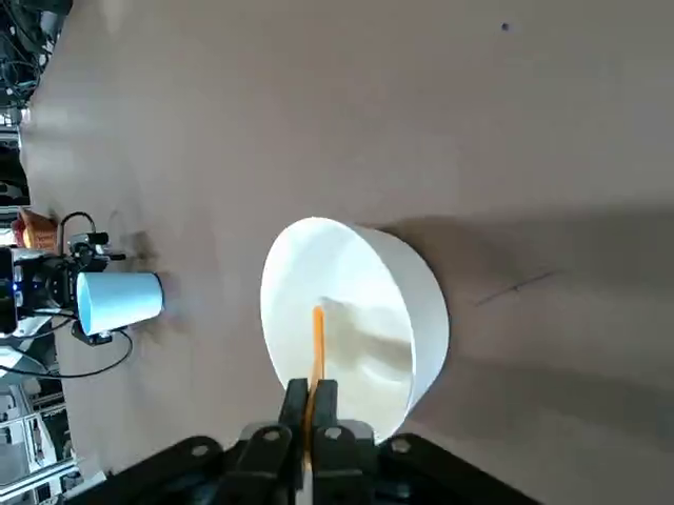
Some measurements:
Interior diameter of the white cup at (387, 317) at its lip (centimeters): 10.5
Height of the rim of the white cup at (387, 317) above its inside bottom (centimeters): 3.3
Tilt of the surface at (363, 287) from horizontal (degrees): 6
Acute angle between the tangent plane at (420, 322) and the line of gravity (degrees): 9
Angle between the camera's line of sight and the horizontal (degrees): 42
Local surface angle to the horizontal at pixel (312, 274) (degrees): 44
